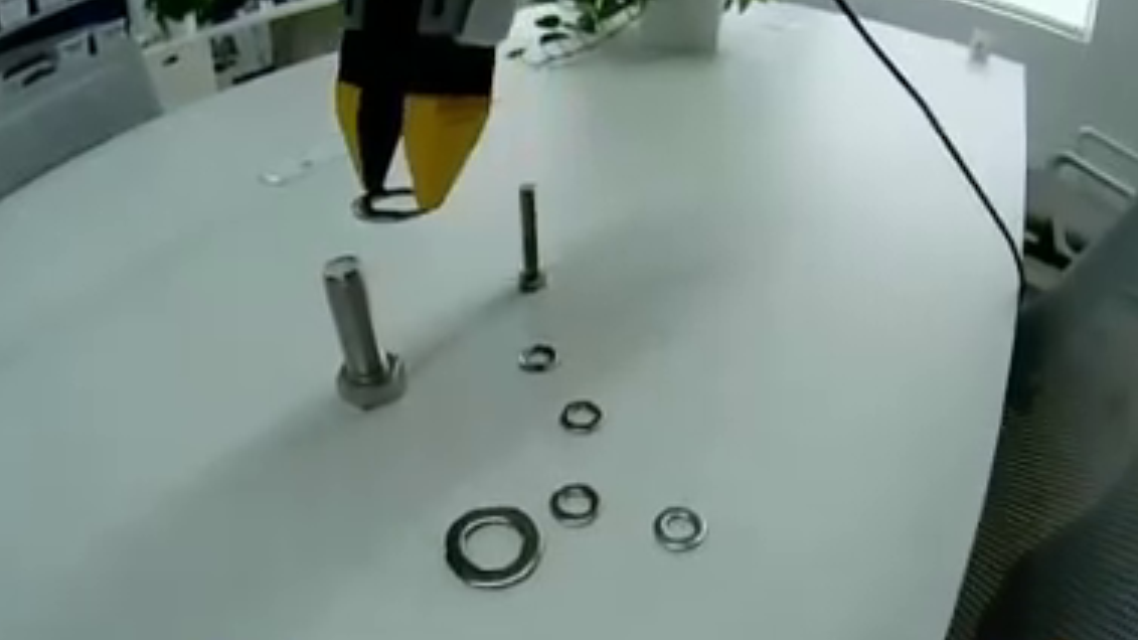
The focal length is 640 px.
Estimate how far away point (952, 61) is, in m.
1.270
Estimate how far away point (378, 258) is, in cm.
39.4
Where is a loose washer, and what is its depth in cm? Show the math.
Pixel: (490, 547)
Edge pixels: (445, 546), (541, 546)
Apparent size = 541 - 445 = 96 px
Physical size ≈ 3.6 cm
Distance from the camera = focal length · physical size / apparent size = 640 · 3.6 / 96 = 24.0 cm
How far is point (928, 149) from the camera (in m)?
0.632
